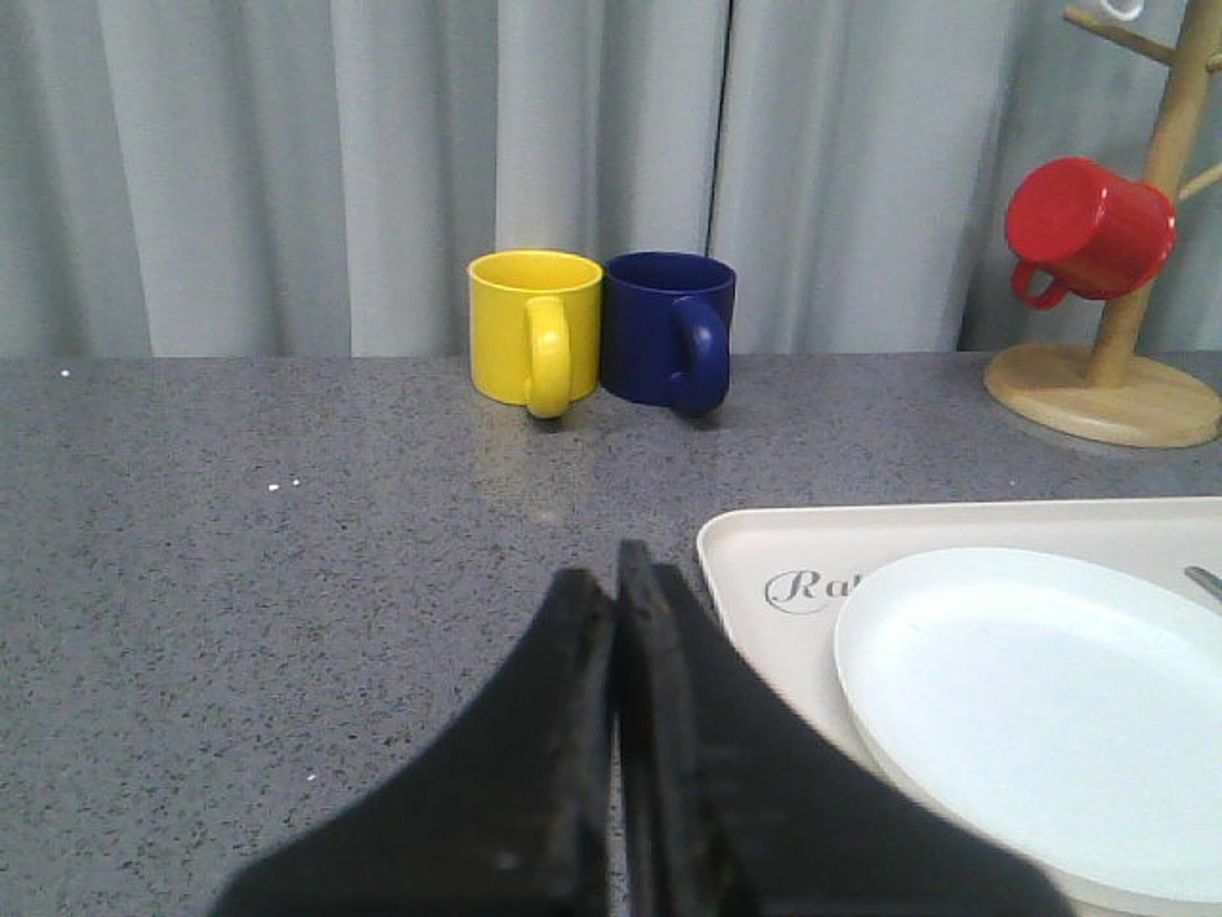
Operator: Please say which way the round white plate at (1033, 692) must be moved horizontally for it to be centred in this photo.
Robot: left
Operator: Taking the navy mug at (669, 300) as the reference, is the round white plate at (1033, 692) farther or closer from the camera's point of view?
Robot: closer
Operator: Going by the picture alone, is the wooden mug tree up or down from the red mug at (1093, 228)? One word.
Robot: down
Operator: The round white plate at (1033, 692) is fixed in place; which horizontal direction should the yellow mug at (537, 297) be shifted to reach it?
Robot: right
Operator: To drag the wooden mug tree across to the round white plate at (1033, 692), does it go up or down in the image?
Robot: down
Operator: In the frame, is the navy mug at (669, 300) to the right or to the left of the round white plate at (1033, 692)?
Robot: left
Operator: hey, quick one: which side does the wooden mug tree need to scoot toward to be centred horizontally in the picture?
Robot: left
